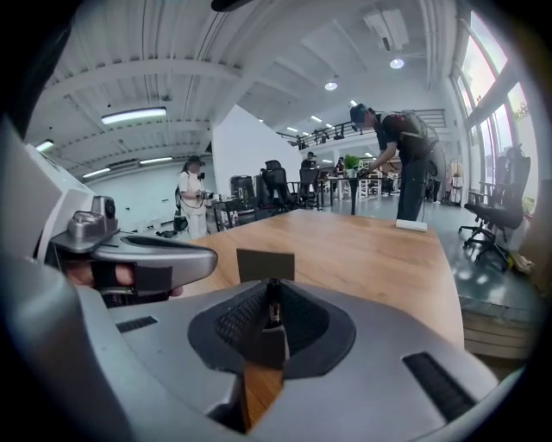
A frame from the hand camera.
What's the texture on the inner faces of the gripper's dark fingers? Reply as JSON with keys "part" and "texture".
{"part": "inner finger faces", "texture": "fine bumpy or gridded"}
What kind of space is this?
It's a large, bright indoor workspace with a white ceiling, tall windows and several people around.
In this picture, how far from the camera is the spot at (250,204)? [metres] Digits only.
1.85
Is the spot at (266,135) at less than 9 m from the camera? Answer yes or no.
yes
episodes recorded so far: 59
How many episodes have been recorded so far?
59 episodes have been recorded so far.
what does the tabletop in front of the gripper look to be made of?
wood or wood-effect laminate
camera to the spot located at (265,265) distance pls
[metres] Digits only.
0.17
